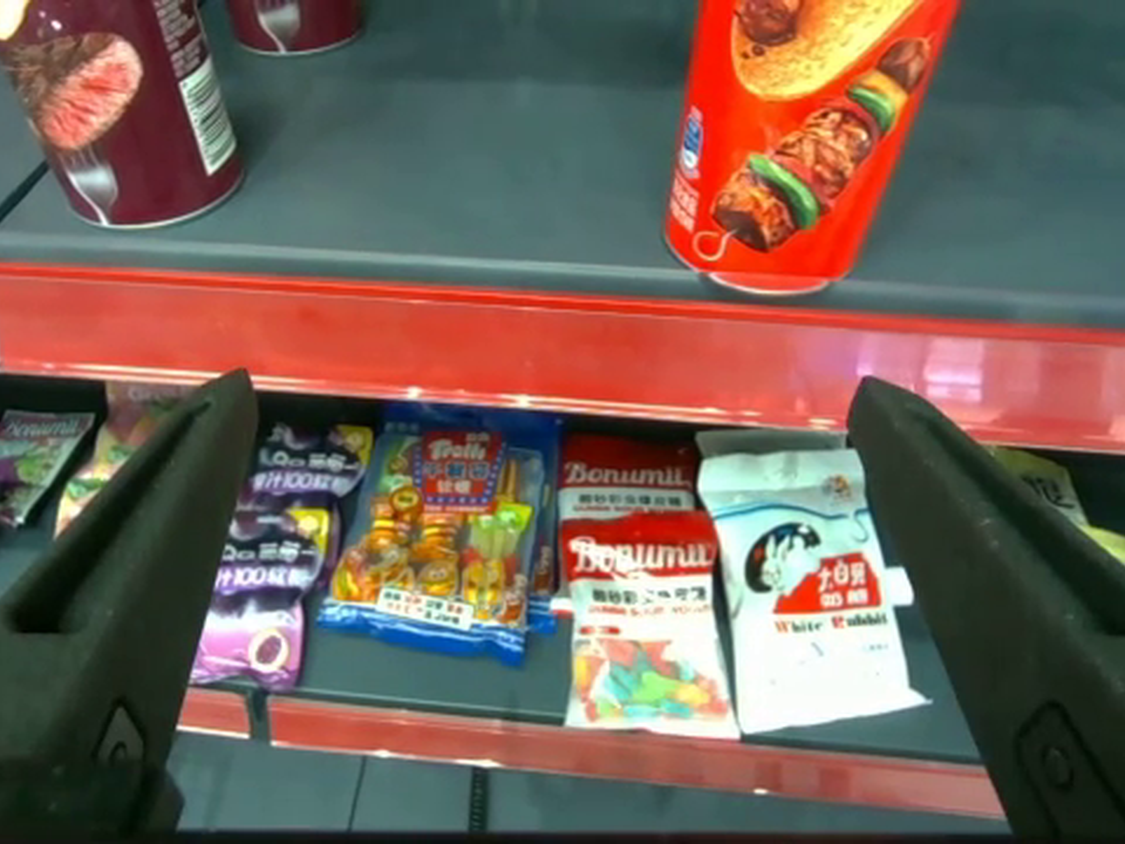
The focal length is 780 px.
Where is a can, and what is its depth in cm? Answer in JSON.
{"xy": [812, 69], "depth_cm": 19.6}
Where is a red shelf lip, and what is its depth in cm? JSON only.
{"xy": [697, 763], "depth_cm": 56.8}
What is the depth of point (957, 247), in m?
0.26
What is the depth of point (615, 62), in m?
0.36
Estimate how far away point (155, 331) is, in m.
0.27
